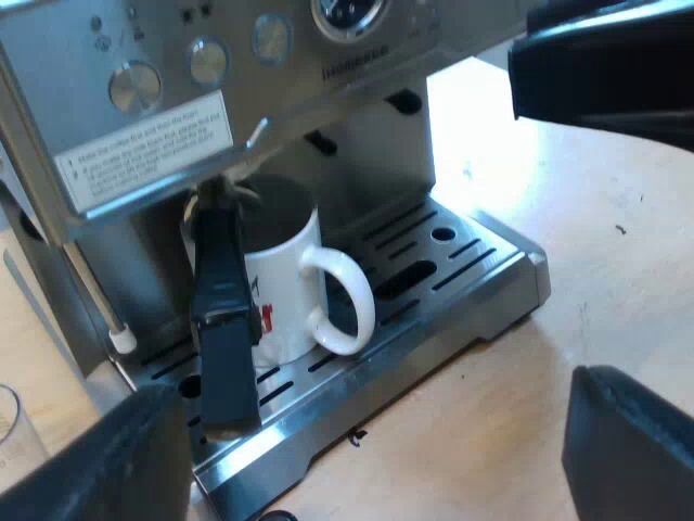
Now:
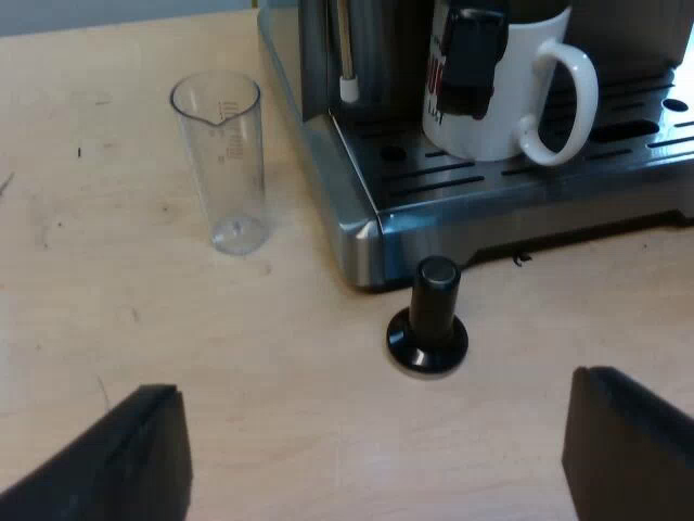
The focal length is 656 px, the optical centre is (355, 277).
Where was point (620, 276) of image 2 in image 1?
[451, 419]
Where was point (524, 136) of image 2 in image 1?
[317, 331]
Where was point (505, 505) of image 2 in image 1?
out of view
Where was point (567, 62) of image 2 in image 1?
[330, 268]
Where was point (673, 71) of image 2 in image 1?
[430, 195]
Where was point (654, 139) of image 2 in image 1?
[435, 279]
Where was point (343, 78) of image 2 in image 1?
[112, 333]
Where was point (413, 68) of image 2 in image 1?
[187, 288]
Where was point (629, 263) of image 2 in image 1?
[454, 401]
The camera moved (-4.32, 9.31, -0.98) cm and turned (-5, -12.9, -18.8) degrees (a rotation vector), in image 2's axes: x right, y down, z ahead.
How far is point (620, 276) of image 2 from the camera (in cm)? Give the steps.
Match in image 1: (451, 419)
Lens distortion: small
Corrected for the turn = (451, 419) rotated by (5, 12.9, 18.8) degrees = (559, 415)
Disparity in y = 415 − 276 = 139 px
Pixels from centre = 415 − 277 = 138 px
Depth = (focal length × move down − pixels from centre × move ahead) / disparity = (656 × 9.31 − 138 × (-0.98)) / 139 = (6107.36 − (-135.24)) / 139 = 6242.6 / 139 = 44.9 cm
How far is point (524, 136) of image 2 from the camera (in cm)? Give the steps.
Match in image 1: (317, 331)
Lens distortion: small
Corrected for the turn = (317, 331) rotated by (5, 12.9, 18.8) degrees = (457, 284)
Disparity in y = 284 − 136 = 148 px
Pixels from centre = 284 − 277 = 7 px
Depth = (focal length × move down − pixels from centre × move ahead) / disparity = (656 × 9.31 − 7 × (-0.98)) / 148 = (6107.36 − (-6.86)) / 148 = 6114.22 / 148 = 41.3 cm
